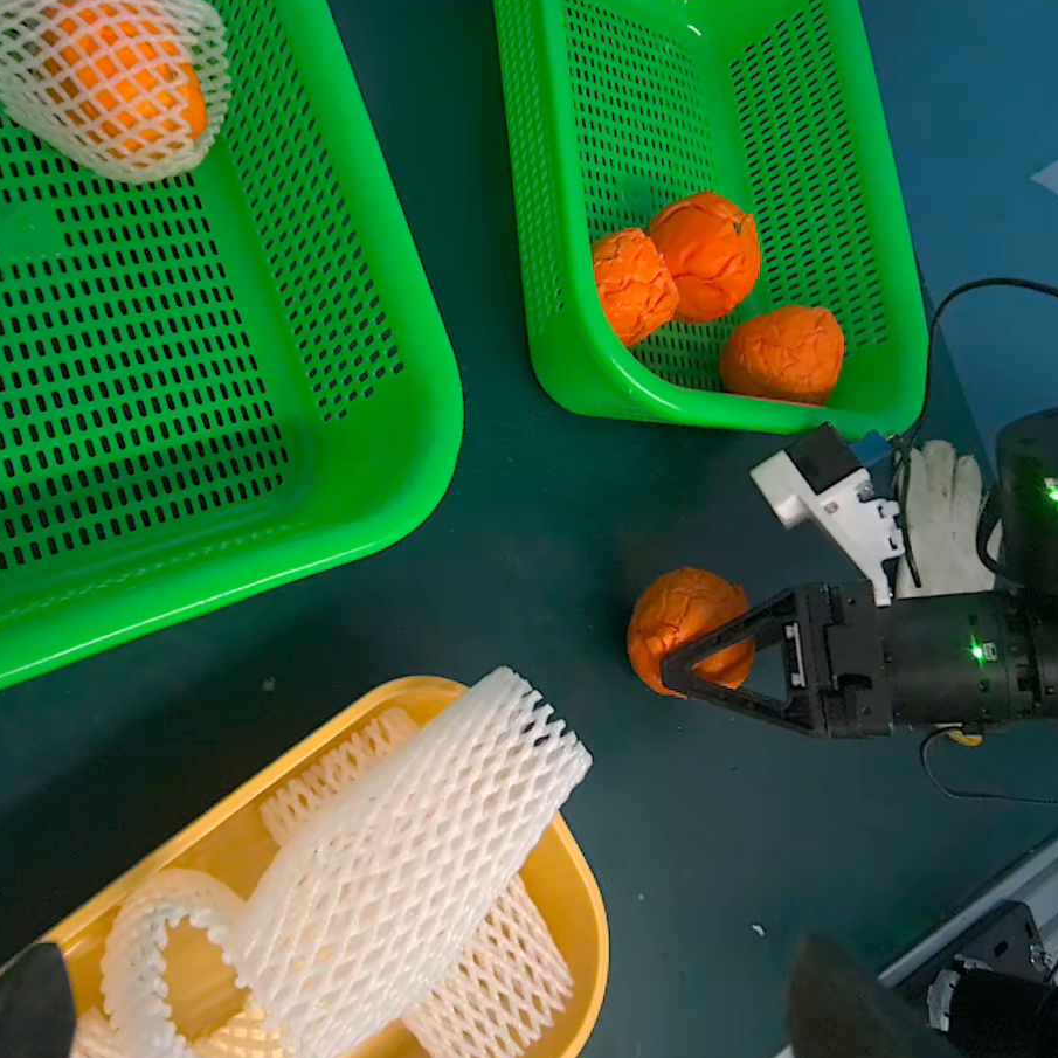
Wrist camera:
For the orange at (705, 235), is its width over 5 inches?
no
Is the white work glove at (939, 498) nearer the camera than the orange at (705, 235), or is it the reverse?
the orange
